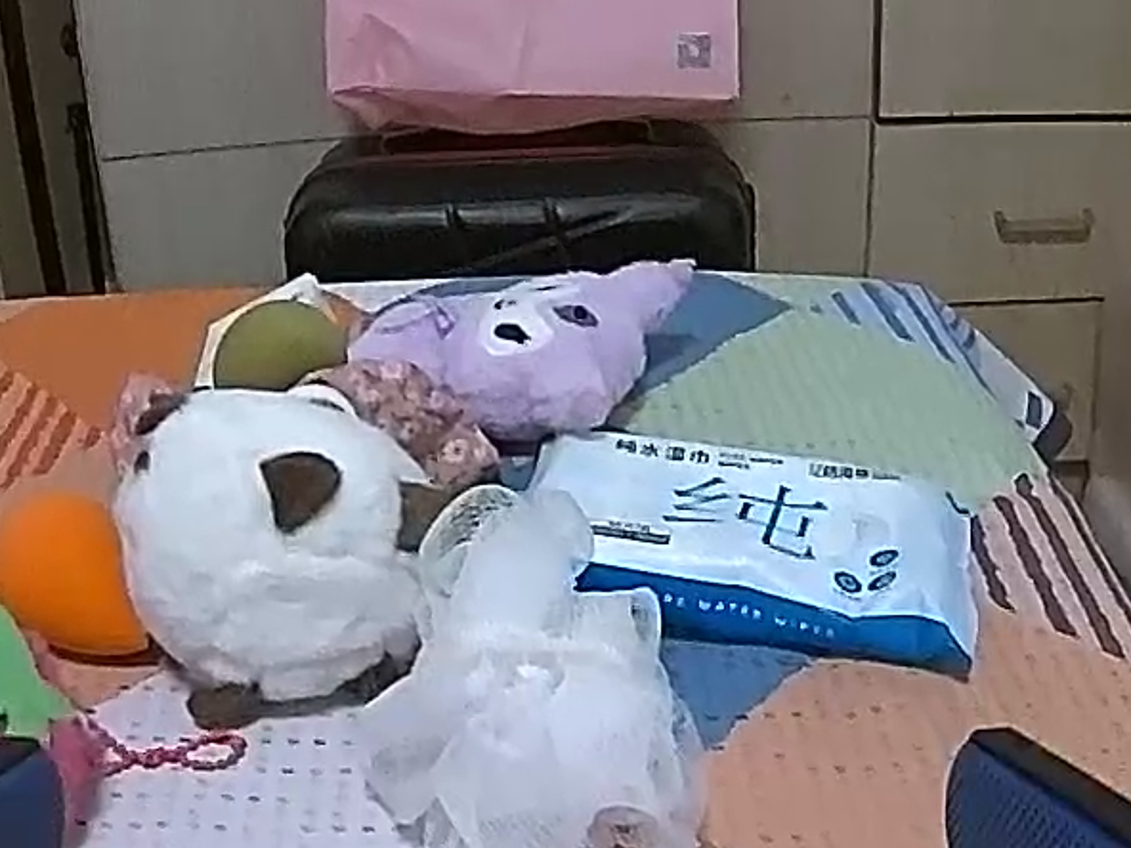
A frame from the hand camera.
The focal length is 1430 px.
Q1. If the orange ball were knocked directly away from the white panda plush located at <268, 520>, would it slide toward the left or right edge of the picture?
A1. left

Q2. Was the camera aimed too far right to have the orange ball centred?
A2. yes

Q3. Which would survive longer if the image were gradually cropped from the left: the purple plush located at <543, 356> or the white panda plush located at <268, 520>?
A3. the purple plush

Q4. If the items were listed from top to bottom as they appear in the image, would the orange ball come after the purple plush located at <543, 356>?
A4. yes

